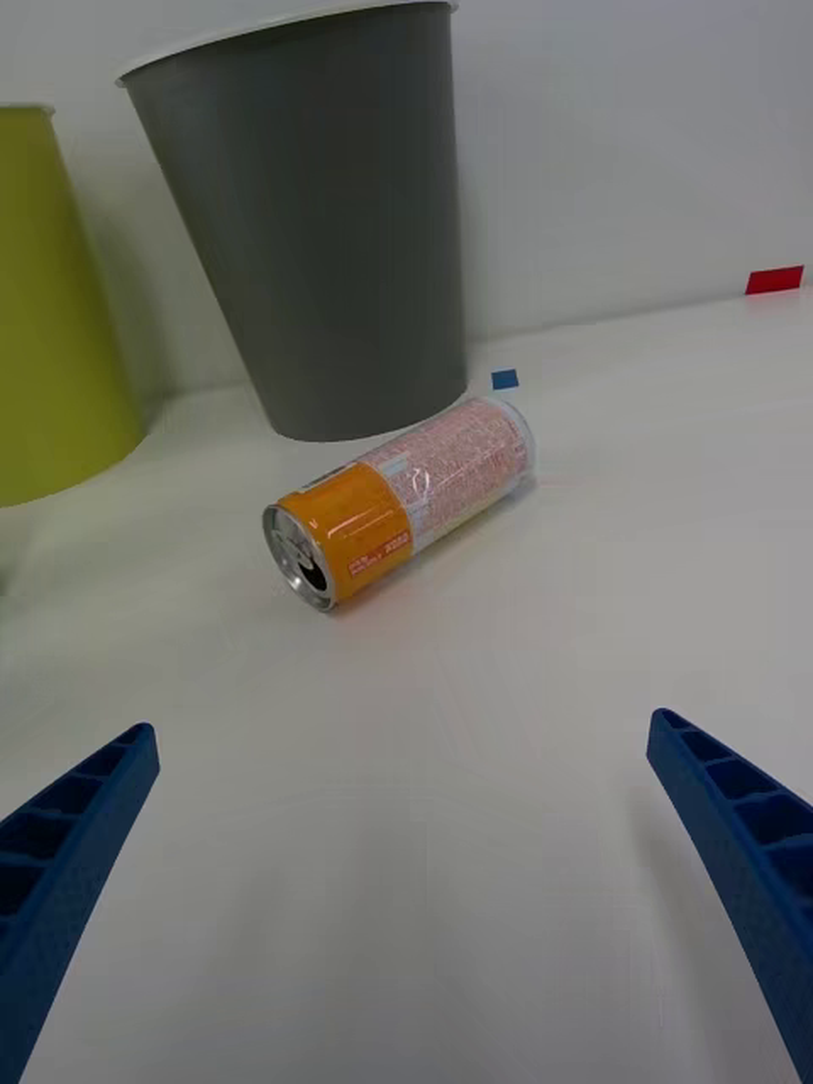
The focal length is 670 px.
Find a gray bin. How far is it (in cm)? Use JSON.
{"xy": [309, 224], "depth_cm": 37.4}
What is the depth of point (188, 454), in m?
0.489
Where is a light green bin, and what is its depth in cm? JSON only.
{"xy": [55, 312], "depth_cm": 43.8}
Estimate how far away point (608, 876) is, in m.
0.177
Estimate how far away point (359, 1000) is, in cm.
16.3
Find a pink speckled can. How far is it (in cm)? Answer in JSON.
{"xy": [403, 495], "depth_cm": 28.9}
